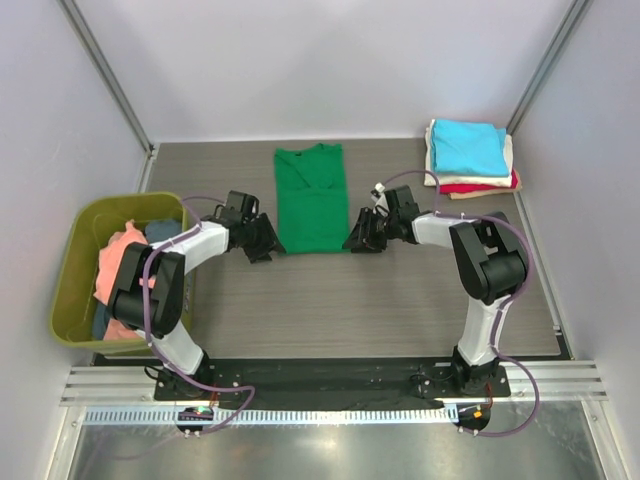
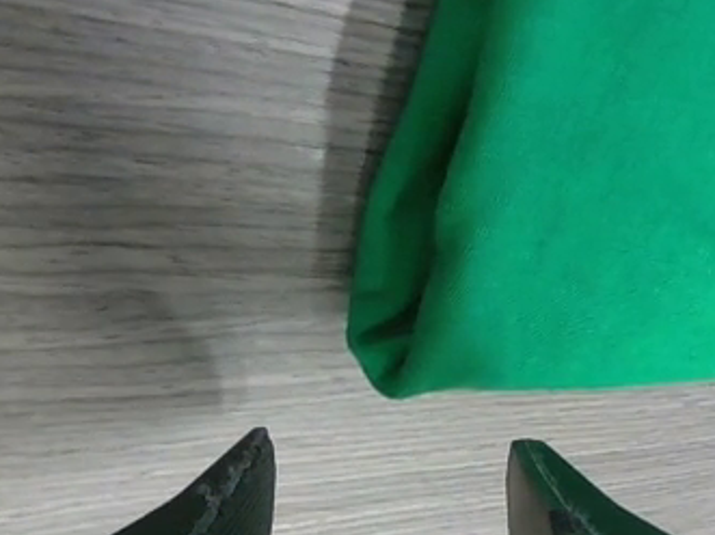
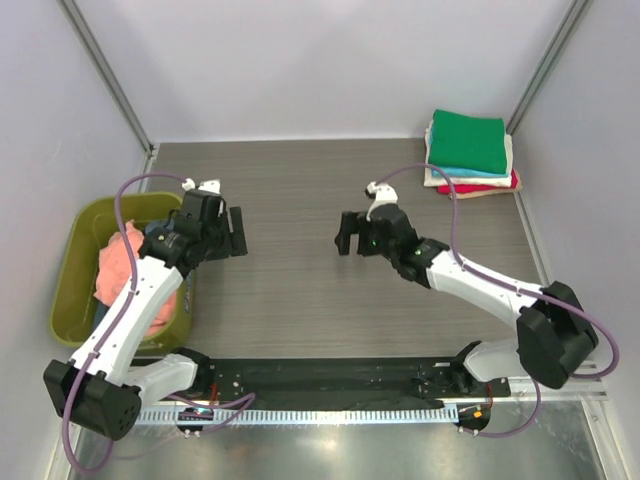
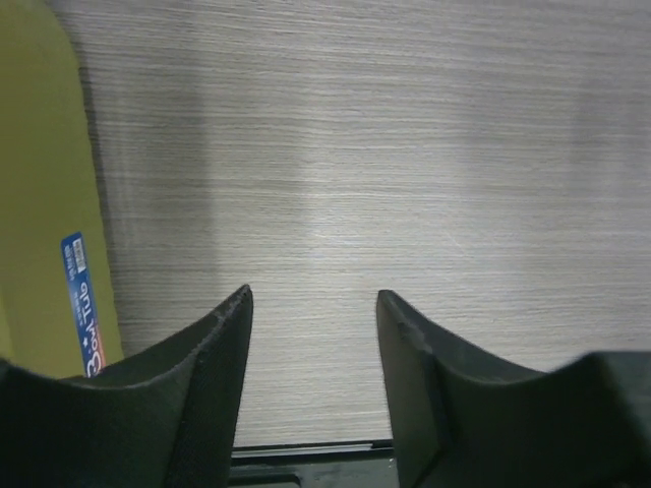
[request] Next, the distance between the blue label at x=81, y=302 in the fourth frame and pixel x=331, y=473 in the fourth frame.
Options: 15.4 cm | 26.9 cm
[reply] 26.9 cm
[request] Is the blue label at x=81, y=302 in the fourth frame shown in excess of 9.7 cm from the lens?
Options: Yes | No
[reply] Yes
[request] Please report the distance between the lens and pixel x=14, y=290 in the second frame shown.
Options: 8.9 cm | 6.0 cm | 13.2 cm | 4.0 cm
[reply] 13.2 cm
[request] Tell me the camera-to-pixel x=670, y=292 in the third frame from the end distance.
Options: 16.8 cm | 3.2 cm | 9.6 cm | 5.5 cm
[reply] 16.8 cm
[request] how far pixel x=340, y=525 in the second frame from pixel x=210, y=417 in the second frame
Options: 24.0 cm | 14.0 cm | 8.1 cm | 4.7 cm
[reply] 4.7 cm
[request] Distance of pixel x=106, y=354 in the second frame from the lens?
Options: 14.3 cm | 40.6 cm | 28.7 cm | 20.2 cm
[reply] 14.3 cm
